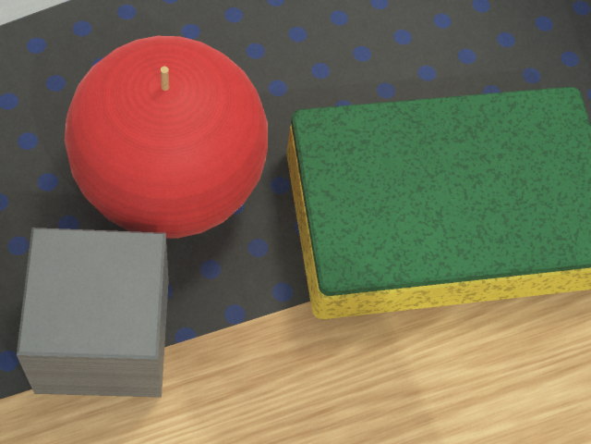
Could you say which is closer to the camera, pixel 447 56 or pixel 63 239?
pixel 63 239

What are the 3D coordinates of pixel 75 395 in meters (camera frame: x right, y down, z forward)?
(-0.074, 0.059, 0.364)

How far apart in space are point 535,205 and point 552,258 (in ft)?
0.067

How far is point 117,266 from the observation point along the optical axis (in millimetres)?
340

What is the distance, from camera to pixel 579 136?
391mm

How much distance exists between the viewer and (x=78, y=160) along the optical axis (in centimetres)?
35.4

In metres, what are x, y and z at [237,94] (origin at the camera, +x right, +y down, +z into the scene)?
(-0.019, -0.042, 0.355)

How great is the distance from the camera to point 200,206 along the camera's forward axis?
35.3cm

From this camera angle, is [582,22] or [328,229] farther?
[582,22]

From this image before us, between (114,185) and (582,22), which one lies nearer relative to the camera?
(114,185)

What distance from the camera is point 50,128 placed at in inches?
16.08

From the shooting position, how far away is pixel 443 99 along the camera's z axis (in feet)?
1.290

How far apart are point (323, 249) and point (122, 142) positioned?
7.6cm

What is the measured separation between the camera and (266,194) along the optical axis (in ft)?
1.325

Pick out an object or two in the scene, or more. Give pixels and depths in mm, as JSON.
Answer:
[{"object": "block", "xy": [94, 313], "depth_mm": 333}]

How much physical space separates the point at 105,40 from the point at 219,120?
0.338 ft

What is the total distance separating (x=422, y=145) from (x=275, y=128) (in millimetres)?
63

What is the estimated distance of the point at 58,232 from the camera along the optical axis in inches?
13.52
